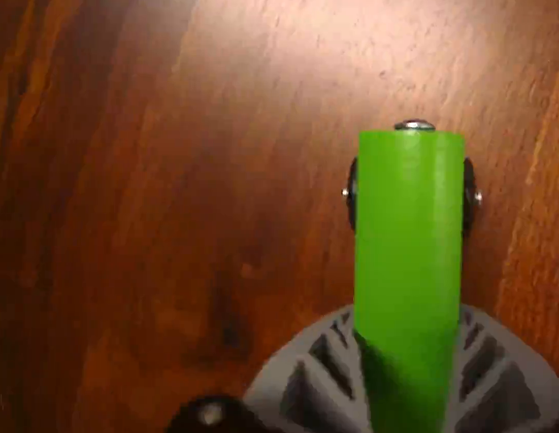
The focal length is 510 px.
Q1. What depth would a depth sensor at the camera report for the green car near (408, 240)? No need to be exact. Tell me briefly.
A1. 10 cm, roughly.

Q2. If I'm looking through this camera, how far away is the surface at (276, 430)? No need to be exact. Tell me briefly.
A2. About 8 cm.

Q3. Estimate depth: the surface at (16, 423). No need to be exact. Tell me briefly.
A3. About 17 cm.

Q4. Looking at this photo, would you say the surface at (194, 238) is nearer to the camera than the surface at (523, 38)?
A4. No.

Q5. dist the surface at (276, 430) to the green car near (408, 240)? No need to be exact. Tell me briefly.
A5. roughly 4 cm

